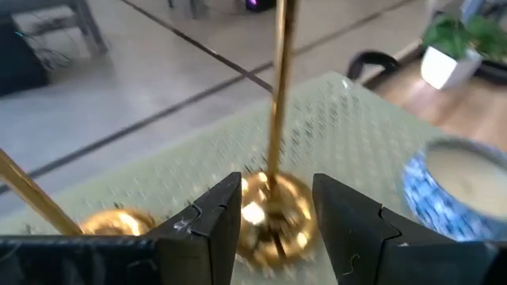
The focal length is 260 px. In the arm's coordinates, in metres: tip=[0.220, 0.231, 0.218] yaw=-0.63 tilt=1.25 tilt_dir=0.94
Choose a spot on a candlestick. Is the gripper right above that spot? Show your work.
Candlestick: at (272, 178)
Where the gripper would land: (274, 250)
Gap right in the picture: about 0.001 m
Gap up in the picture: about 0.036 m
Picture right, in the arm's axes = (cos(yaw), sin(yaw)) = (cos(-0.63), sin(-0.63)) = (0.808, -0.589)
Picture up, in the arm's axes = (-sin(yaw), cos(yaw)) = (0.589, 0.808)
Move = gap right * picture right + gap up * picture up = 0.001 * (0.808, -0.589) + 0.036 * (0.589, 0.808) = (0.022, 0.028) m
New position = tip + move = (0.220, 0.231) + (0.022, 0.028) = (0.242, 0.259) m
Length of the move = sqrt(0.022^2 + 0.028^2) = 0.036 m
Lined up (within 0.02 m)? 0.036 >= 0.02, so no
